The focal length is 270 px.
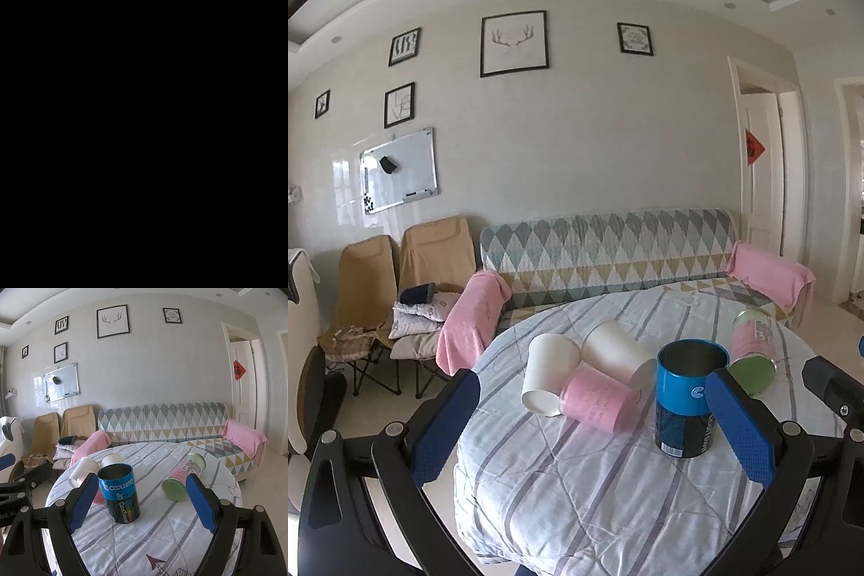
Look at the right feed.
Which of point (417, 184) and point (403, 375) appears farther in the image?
point (403, 375)

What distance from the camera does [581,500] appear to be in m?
0.18

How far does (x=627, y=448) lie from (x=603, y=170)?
151.3 centimetres

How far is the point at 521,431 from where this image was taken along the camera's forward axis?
273 millimetres

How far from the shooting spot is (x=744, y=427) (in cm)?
6.8

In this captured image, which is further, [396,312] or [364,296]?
[364,296]

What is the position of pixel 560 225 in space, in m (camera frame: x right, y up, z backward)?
(-0.082, 0.341, -1.460)

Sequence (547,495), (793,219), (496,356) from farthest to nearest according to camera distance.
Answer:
1. (793,219)
2. (496,356)
3. (547,495)

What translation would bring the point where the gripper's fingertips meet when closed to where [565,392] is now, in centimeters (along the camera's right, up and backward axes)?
(-1.7, -7.1, -13.8)

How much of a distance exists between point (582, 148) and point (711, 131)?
36.35 inches

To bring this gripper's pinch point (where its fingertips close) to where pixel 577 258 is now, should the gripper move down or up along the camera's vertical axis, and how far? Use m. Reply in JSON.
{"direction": "up", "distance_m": 0.188}

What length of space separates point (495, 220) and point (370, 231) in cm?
89.0

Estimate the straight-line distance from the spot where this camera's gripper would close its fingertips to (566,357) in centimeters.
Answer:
19.3

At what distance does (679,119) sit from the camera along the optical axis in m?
1.42

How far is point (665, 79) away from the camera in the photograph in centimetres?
130.9

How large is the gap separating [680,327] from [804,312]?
4.002 ft

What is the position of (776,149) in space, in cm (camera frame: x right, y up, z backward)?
(191.9, 136.4, -184.7)

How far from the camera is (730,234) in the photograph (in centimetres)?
150.3

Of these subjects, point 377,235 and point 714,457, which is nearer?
point 714,457

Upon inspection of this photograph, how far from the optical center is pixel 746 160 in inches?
61.67

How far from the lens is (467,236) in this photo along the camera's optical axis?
1.42 m

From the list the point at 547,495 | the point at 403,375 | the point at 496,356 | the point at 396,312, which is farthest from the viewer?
the point at 403,375

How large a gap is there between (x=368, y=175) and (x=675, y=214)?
1.96 metres

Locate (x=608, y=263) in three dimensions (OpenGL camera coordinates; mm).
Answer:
(168, 129, -1442)

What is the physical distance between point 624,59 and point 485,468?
1946 millimetres

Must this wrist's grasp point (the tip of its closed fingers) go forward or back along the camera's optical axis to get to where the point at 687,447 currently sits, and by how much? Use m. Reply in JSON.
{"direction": "forward", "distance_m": 0.075}

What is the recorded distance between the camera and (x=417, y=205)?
4.570ft
